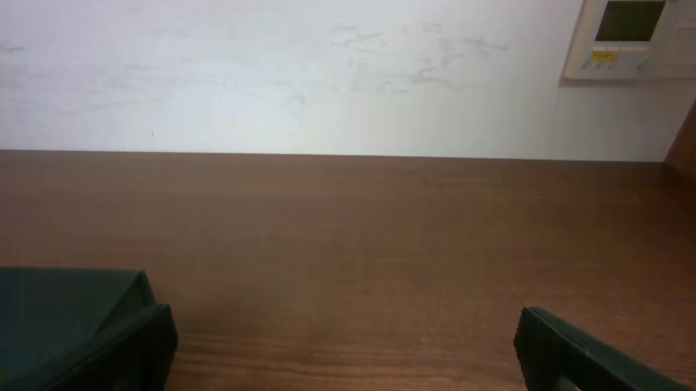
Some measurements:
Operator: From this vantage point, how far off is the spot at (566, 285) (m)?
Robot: 0.350 m
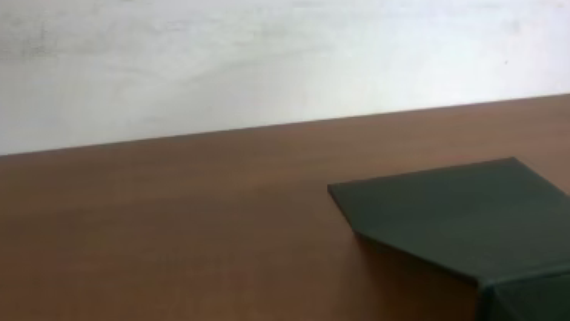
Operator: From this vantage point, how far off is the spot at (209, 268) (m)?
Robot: 0.384 m
